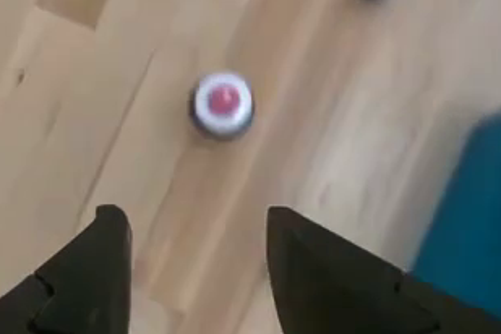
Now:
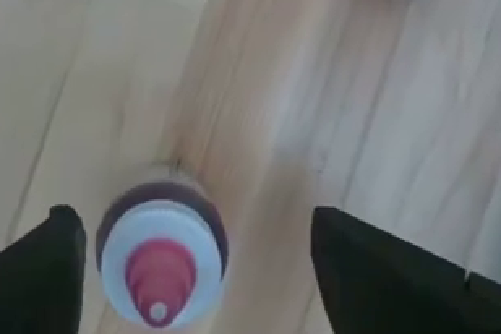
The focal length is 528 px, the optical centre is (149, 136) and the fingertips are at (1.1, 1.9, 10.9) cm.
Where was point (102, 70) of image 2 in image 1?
[184, 35]
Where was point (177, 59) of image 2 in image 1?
[230, 32]
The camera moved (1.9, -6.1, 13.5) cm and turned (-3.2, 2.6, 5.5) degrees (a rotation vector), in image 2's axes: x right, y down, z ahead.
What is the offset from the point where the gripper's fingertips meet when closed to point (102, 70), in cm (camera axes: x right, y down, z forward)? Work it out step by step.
In image 1: (184, 35)
Lens distortion: small
Without the rotation = (184, 35) rotated by (3.2, -2.6, -5.5) degrees = (149, 3)
Parallax in y = 3 - 70 = -67 px
Pixels from centre = 3 - 136 = -133 px
Depth = (focal length * move down - pixels from centre * move ahead) / parallax = (528 * (-6.1) - (-133) * 13.5) / (-67) = (-3220.8 - (-1795.5)) / (-67) = -1425.3 / (-67) = 21.3 cm
Right of the camera = (x - centre x) * depth / focal length = (102 - 149) * 21.3 / 528 = -1.9 cm
Down from the camera = (y - centre y) * depth / focal length = (70 - 136) * 21.3 / 528 = -2.7 cm
Offset = (right, down, depth) - fingertips = (-1.9, -2.7, 21.3) - (1.1, 1.9, 10.9) = (-3.0, -4.6, 10.4) cm
Would the fingertips close on that exact spot? no
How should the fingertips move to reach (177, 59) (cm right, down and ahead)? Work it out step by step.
In image 1: (230, 32)
Lens distortion: small
Without the rotation = (230, 32) rotated by (3.2, -2.6, -5.5) degrees = (195, -5)
Parallax in y = -5 - 59 = -64 px
Pixels from centre = -5 - 136 = -141 px
Depth = (focal length * move down - pixels from centre * move ahead) / parallax = (528 * (-6.1) - (-141) * 13.5) / (-64) = (-3220.8 - (-1903.5)) / (-64) = -1317.3 / (-64) = 20.6 cm
Right of the camera = (x - centre x) * depth / focal length = (177 - 149) * 20.6 / 528 = 1.1 cm
Down from the camera = (y - centre y) * depth / focal length = (59 - 136) * 20.6 / 528 = -3.0 cm
Offset = (right, down, depth) - fingertips = (1.1, -3.0, 20.6) - (1.1, 1.9, 10.9) = (0.0, -4.9, 9.7) cm
Would the fingertips close on that exact spot? no
